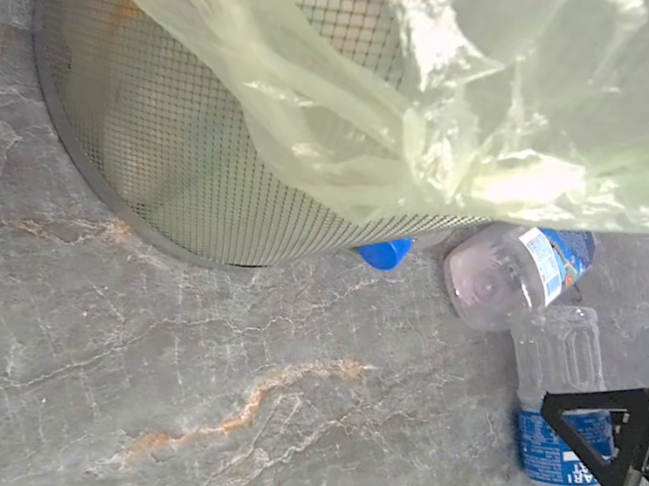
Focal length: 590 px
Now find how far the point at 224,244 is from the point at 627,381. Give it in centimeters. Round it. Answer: 54 cm
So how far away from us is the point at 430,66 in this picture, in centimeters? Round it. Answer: 11 cm
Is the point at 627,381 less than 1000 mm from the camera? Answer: yes
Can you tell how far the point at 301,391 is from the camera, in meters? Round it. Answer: 0.35 m
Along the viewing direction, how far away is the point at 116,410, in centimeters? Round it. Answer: 27 cm
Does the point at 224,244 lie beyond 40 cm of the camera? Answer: no
